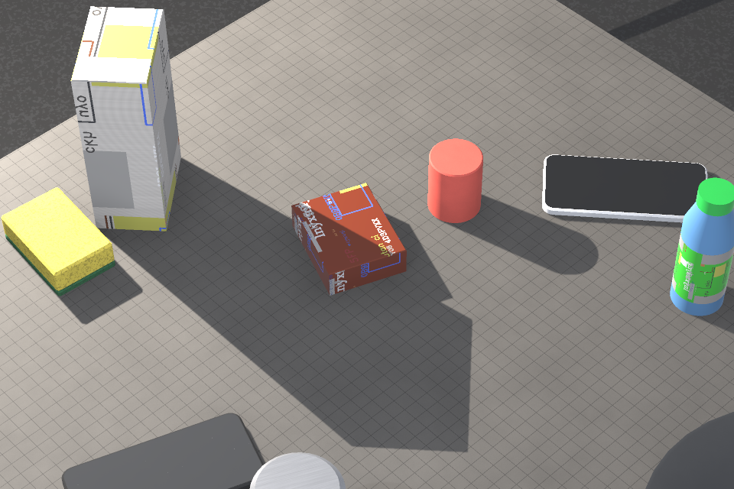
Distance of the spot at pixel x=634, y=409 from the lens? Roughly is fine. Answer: 1.4 meters.
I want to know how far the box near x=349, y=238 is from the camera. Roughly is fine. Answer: 1.5 meters.
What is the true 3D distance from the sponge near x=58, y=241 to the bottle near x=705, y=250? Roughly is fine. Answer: 0.5 meters.
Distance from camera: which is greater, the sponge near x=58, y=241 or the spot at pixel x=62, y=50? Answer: The spot at pixel x=62, y=50.
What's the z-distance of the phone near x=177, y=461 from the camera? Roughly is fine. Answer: 1.4 meters.
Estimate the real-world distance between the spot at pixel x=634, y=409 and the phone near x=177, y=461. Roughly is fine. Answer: 0.4 meters.
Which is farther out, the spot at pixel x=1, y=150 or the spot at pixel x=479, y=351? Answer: The spot at pixel x=1, y=150.
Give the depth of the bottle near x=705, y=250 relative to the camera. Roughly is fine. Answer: 1.4 meters.
